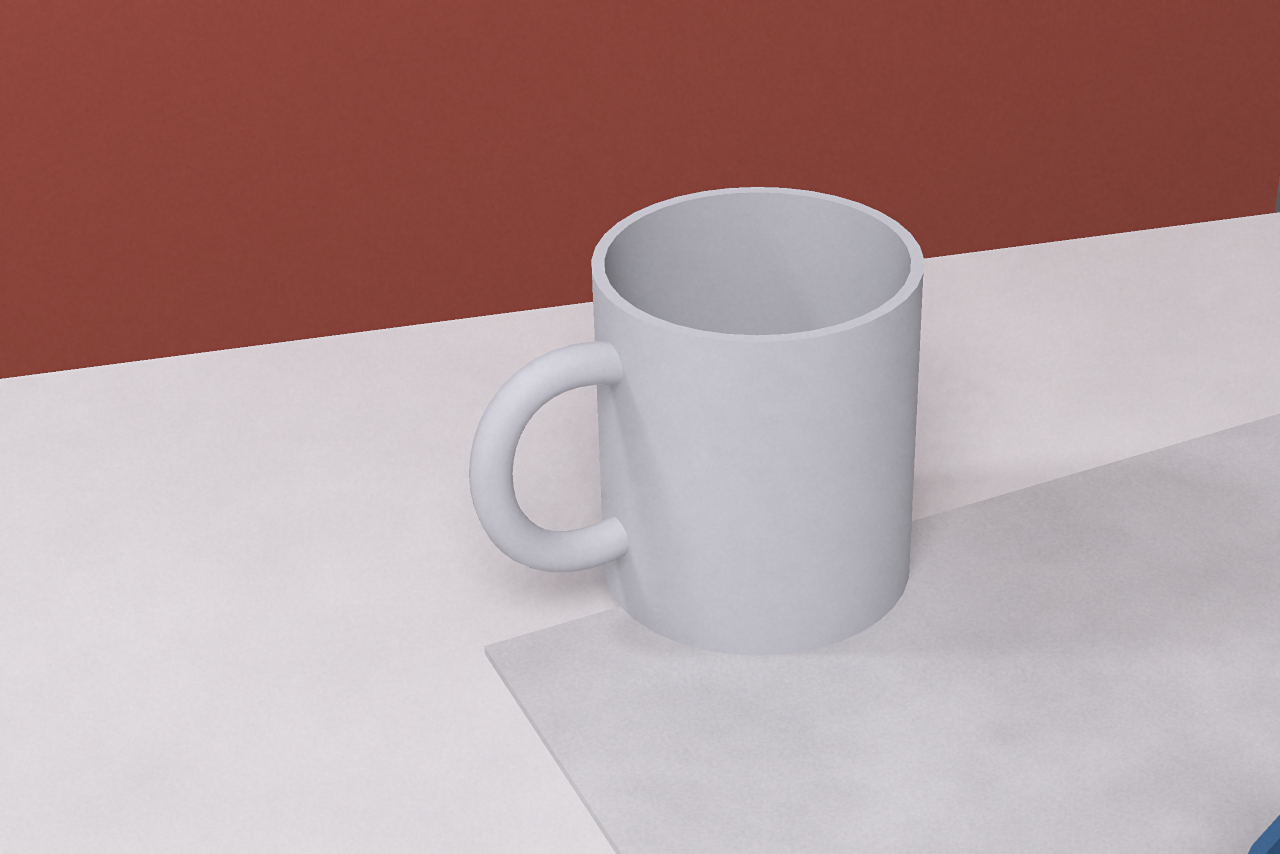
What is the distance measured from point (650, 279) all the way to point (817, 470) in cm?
7.4

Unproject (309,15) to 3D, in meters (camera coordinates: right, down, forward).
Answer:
(-0.126, -0.157, 0.851)

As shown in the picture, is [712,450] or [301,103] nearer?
[712,450]

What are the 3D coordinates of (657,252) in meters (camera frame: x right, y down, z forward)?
(0.004, -0.043, 0.548)

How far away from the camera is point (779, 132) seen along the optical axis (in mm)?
921

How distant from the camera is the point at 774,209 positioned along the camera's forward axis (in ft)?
1.809

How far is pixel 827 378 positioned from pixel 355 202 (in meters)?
0.436

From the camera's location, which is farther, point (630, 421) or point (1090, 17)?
point (1090, 17)

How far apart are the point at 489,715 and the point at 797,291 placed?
0.133 meters

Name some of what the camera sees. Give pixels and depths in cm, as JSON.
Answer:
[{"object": "mug", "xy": [736, 428], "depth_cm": 49.9}]

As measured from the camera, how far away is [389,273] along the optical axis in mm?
914

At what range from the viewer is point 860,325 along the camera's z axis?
1.614ft

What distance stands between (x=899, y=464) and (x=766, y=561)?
3.9cm

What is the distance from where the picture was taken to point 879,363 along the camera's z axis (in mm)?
501

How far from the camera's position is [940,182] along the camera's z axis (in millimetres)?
950

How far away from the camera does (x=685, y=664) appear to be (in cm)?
53.0

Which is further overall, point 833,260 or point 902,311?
point 833,260

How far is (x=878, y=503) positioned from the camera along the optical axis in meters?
0.523
